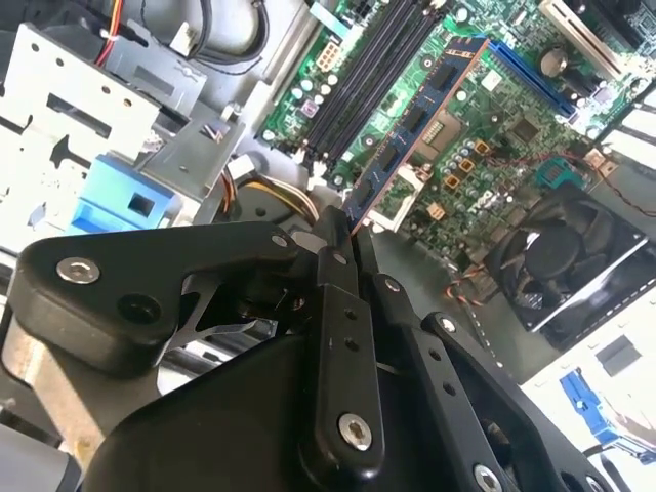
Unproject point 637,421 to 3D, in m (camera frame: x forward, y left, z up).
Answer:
(0.376, -0.291, -0.165)

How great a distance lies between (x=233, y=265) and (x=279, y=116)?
26.6 centimetres

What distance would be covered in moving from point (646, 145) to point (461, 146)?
136mm

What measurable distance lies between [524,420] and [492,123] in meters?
0.306

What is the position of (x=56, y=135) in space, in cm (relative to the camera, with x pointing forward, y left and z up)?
(19.2, 12.9, 5.2)

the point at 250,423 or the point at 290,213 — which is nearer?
the point at 250,423

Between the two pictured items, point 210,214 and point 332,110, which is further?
point 332,110

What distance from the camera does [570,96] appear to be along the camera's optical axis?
325mm

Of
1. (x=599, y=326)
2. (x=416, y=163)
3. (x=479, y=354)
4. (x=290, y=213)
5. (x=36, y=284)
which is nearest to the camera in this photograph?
(x=36, y=284)

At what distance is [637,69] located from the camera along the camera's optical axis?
1.051 ft

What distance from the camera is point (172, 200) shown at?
0.686ft

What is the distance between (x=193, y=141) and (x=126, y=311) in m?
0.219

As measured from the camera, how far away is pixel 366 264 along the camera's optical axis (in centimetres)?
12.6

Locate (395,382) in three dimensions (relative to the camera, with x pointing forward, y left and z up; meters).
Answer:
(0.085, -0.014, -0.029)

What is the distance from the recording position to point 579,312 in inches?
10.49

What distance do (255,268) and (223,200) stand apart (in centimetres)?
24.1

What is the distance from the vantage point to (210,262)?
0.282 feet

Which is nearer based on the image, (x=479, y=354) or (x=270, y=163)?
(x=479, y=354)

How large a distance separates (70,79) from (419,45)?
0.771 feet

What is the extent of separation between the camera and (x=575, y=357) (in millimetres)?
264

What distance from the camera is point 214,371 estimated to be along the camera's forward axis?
0.071m

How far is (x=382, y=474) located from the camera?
6.4 centimetres

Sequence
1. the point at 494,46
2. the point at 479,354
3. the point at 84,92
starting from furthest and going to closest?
the point at 494,46
the point at 84,92
the point at 479,354
